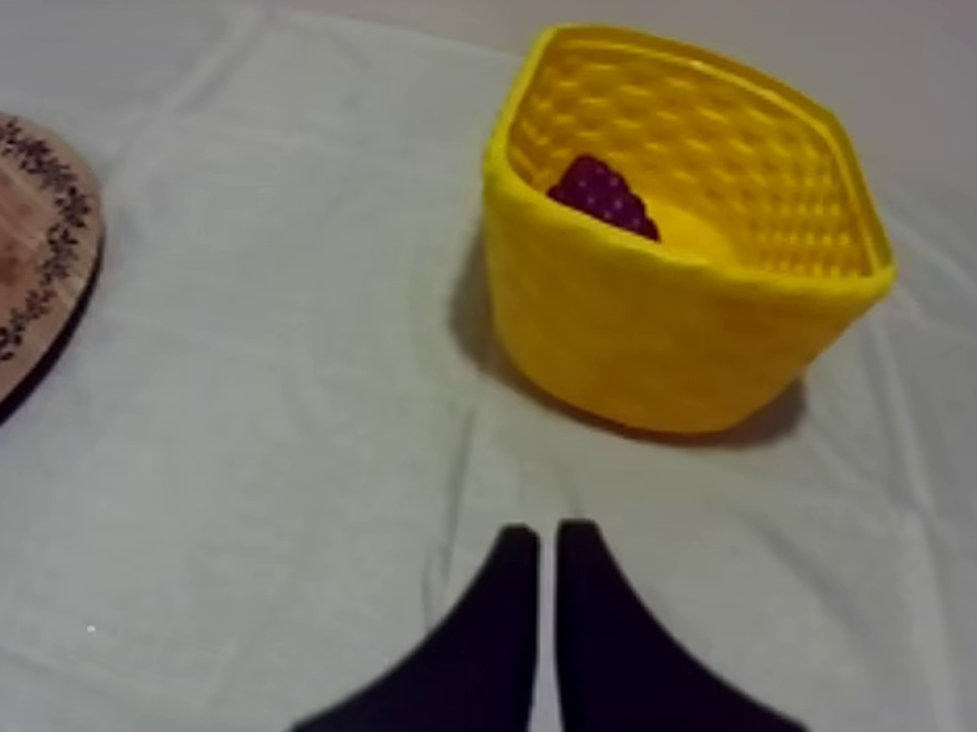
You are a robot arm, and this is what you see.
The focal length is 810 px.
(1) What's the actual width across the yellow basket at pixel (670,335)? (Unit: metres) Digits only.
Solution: 0.159
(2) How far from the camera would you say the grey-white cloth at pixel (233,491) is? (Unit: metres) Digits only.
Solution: 0.285
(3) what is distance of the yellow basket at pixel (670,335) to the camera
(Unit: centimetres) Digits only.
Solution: 30.6
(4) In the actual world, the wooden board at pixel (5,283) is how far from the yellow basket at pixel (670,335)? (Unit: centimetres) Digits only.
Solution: 30.6
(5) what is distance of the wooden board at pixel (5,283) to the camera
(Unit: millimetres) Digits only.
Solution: 310
